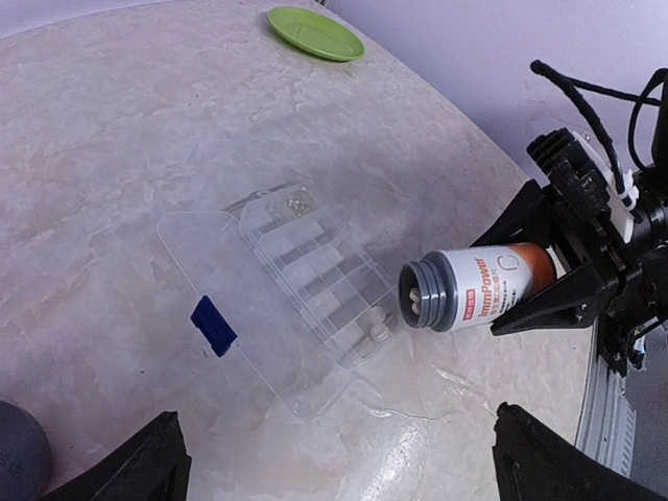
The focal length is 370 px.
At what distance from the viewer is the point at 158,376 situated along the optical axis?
0.563 ft

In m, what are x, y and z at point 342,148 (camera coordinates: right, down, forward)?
(0.007, -0.099, 0.348)

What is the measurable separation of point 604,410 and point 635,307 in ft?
0.528

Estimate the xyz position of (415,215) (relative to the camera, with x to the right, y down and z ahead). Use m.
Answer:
(0.076, -0.034, 0.341)

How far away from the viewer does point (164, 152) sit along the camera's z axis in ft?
0.825

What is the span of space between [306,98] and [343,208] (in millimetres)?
151

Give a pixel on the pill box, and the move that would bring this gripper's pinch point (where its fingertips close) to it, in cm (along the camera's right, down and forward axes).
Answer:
(313,277), offset (-1.6, -3.3, 15.7)

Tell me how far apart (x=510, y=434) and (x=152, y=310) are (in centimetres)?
18.5

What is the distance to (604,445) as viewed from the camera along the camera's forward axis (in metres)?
0.286

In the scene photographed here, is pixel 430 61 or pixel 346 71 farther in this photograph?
pixel 430 61

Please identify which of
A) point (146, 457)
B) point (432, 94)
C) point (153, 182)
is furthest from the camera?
point (432, 94)

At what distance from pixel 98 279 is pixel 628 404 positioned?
57.2cm

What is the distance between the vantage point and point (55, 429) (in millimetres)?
130

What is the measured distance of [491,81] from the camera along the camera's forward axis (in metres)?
0.574

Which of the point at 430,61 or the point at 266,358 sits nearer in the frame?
the point at 266,358

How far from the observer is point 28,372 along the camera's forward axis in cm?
13.7

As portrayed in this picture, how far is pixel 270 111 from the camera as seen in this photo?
33.3 cm

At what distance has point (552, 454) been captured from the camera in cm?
6.3
